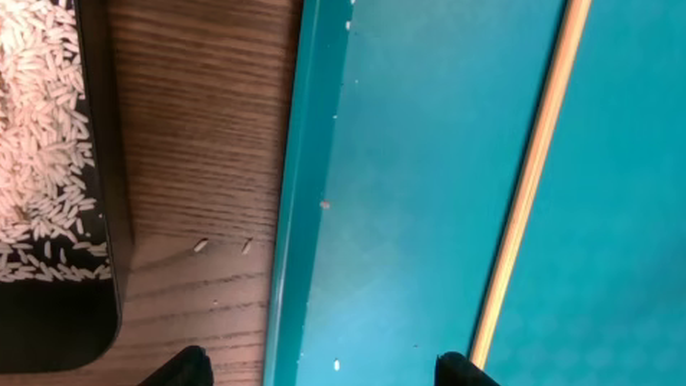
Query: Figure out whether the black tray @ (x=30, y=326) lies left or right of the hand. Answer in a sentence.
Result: The side of the gripper that the black tray @ (x=30, y=326) is on is the left.
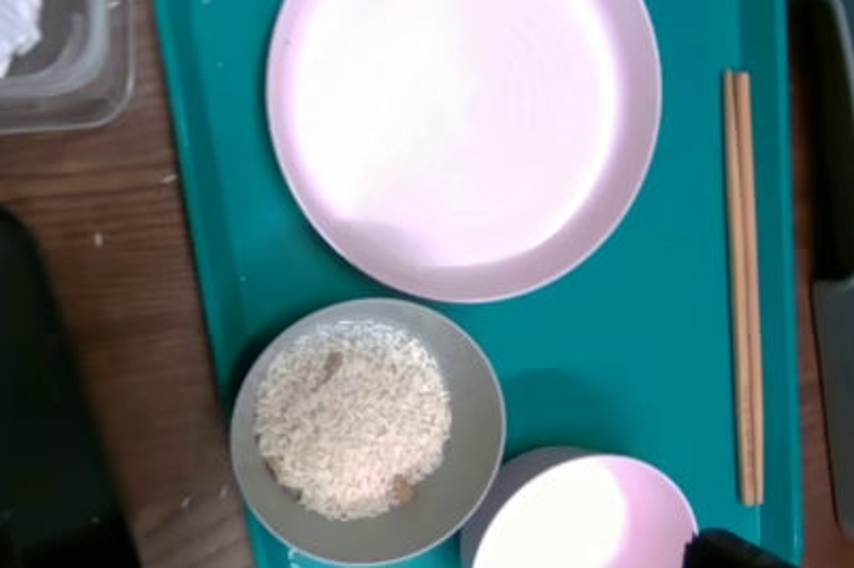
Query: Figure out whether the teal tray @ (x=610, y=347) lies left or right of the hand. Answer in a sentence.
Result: The side of the gripper that the teal tray @ (x=610, y=347) is on is the right.
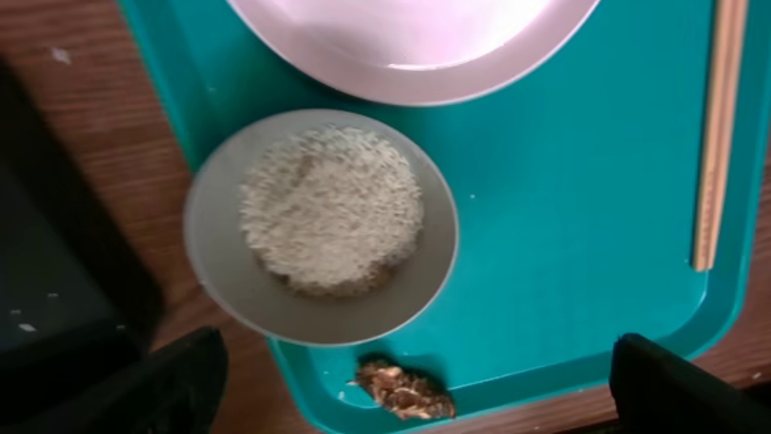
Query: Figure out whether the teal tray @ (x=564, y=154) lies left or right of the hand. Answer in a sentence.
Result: The side of the gripper that the teal tray @ (x=564, y=154) is on is the right.
